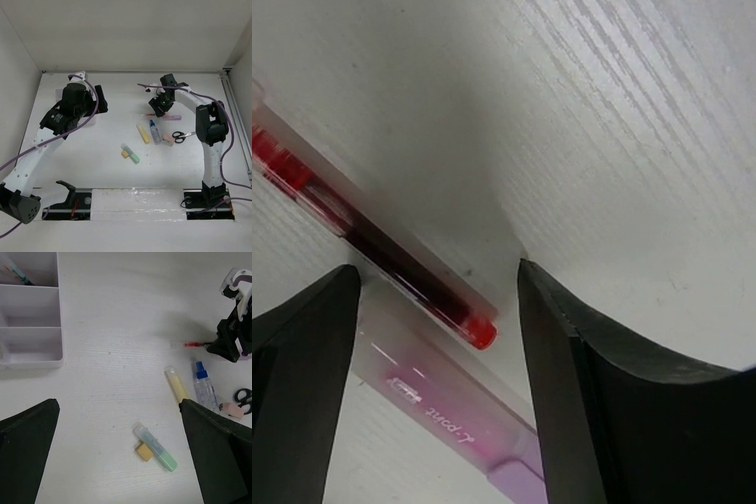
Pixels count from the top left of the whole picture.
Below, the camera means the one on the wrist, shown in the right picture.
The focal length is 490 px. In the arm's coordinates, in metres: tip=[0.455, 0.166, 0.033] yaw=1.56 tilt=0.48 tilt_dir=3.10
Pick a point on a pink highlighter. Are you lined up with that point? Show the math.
Pink highlighter: pixel (440, 406)
Going straight down, the gripper lands at: (437, 272)
Error right in the image ≈ 0.000 m
Error up in the image ≈ -0.049 m
Image right, in the arm's axes = (cos(yaw), sin(yaw)) = (cos(1.56), sin(1.56)) = (0.011, 1.000)
Image up, in the arm's axes = (-sin(yaw), cos(yaw)) = (-1.000, 0.011)
Move = error right × image right + error up × image up = 0.000 × (0.011, 1.000) + (-0.049) × (-1.000, 0.011) = (0.049, -0.001) m
Target = tip + move = (0.455, 0.166) + (0.049, -0.001) = (0.504, 0.165) m
Distance to move = √(0.049² + (-0.001)²) = 0.049 m
Lined up (within 0.02 m)? 0.049 ≥ 0.02, so no
